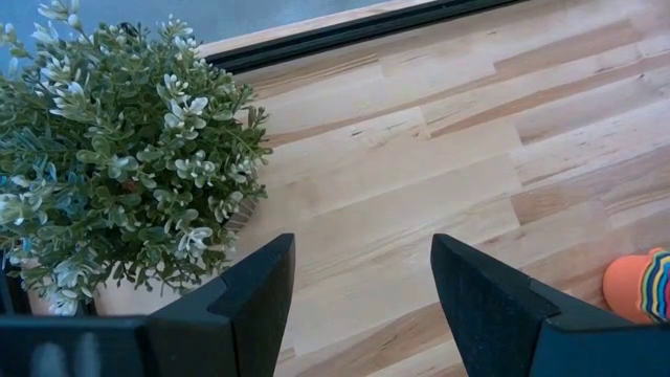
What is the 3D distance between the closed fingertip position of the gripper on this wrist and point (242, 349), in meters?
0.055

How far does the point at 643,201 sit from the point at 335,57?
0.437m

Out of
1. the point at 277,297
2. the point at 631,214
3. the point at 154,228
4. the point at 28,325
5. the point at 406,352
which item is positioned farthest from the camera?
the point at 631,214

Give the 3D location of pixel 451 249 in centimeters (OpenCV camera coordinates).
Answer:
(3.1, 1.6, 9.2)

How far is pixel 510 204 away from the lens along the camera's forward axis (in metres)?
0.410

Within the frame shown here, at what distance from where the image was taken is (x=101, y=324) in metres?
0.035

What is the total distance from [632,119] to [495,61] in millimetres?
207

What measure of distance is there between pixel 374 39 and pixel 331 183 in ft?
0.618

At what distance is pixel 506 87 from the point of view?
432 millimetres

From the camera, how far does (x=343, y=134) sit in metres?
0.395

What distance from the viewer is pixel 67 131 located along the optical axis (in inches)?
6.36

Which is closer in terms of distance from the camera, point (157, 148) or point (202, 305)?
point (202, 305)

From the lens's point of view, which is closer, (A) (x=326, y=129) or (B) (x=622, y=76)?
(A) (x=326, y=129)

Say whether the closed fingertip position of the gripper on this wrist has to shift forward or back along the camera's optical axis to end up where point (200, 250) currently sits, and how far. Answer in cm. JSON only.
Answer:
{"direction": "forward", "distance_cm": 8.7}

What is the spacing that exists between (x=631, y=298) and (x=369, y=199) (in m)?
0.309

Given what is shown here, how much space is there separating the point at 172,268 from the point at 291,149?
8.24 inches

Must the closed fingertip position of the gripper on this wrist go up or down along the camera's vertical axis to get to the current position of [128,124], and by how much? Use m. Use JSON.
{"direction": "up", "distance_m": 0.051}

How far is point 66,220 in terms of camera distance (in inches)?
6.49

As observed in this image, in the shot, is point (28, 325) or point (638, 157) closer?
point (28, 325)

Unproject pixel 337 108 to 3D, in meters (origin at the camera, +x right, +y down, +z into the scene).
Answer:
(0.000, -0.097, 0.398)

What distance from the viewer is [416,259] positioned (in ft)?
1.267

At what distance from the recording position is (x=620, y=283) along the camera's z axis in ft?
1.262

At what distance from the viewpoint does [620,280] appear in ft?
1.267

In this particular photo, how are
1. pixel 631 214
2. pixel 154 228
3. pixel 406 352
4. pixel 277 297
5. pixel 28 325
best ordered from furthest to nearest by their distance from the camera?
pixel 631 214
pixel 406 352
pixel 154 228
pixel 277 297
pixel 28 325

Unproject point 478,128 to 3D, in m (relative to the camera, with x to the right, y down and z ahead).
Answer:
(0.176, -0.078, 0.419)

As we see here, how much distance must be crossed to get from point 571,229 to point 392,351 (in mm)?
267

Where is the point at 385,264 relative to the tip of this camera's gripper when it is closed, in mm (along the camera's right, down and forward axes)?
(44, 63, 271)
